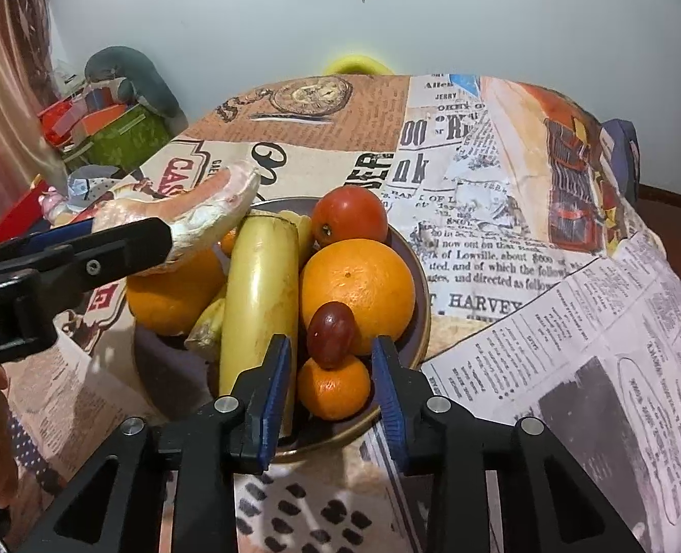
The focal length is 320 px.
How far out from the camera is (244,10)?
87.1 cm

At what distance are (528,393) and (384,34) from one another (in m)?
1.203

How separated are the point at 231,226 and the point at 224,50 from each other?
1.346 m

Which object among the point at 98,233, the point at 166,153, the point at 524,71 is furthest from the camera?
the point at 524,71

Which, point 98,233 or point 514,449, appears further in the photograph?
point 98,233

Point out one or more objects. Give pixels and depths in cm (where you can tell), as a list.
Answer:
- mandarin [333, 388]: 13.4 cm
- dark plate [421, 288]
- newspaper-print cloth [568, 319]: 15.9 cm
- tomato [349, 217]: 18.3 cm
- peeled pomelo segment [205, 217]: 13.6 cm
- dark red grape [332, 334]: 13.0 cm

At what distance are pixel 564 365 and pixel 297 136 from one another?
1.251ft

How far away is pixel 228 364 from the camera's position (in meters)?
0.133

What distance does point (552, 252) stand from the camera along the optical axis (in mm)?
193

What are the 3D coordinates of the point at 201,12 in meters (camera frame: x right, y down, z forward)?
(-0.570, -1.103, 0.873)

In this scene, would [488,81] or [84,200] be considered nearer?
[488,81]

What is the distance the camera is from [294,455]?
0.129m

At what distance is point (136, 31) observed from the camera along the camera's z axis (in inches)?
36.35

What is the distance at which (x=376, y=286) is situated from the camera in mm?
146

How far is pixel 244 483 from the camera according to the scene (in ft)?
0.429

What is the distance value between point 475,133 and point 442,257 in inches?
7.55

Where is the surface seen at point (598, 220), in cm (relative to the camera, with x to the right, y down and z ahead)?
(22.7, -4.7, 20.6)

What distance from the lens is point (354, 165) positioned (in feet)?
1.109
